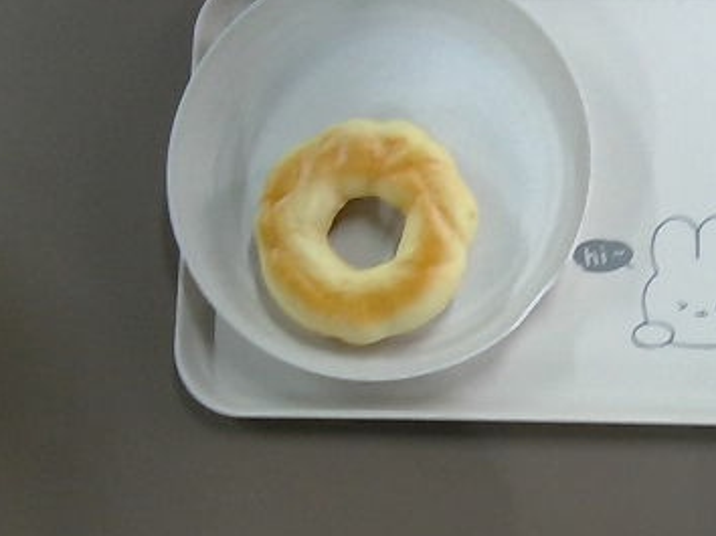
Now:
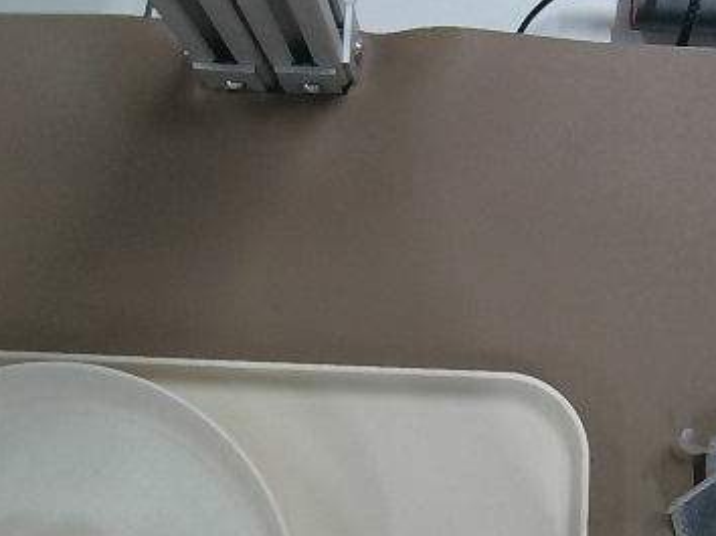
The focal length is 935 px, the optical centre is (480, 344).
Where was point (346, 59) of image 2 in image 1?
out of view
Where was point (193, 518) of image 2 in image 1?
[486, 98]
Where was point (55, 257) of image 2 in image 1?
out of view
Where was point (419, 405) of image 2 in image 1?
out of view
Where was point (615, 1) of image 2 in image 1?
out of view
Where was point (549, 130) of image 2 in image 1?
out of view
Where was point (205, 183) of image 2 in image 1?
out of view
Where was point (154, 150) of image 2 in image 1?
out of view
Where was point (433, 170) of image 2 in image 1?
out of view
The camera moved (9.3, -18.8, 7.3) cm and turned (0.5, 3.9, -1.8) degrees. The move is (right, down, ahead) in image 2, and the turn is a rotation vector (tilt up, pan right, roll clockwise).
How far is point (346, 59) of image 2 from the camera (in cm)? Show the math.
Same point in image 1: out of view, so can't triangulate
Depth by eye ≈ 38.5 cm
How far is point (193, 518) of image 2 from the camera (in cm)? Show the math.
Same point in image 1: (486, 98)
Lens distortion: small
Without the rotation = (486, 98) rotated by (-0.5, -3.9, 1.8) degrees = (430, 106)
Shift in y = 106 − 518 = -412 px
Pixels from centre = 106 − 344 = -238 px
Depth = (focal length × move down − pixels from centre × move ahead) / shift = (935 × (-18.8) − (-238) × 7.3) / (-412) = (-17578 − (-1737.4)) / (-412) = -15840.6 / (-412) = 38.4 cm
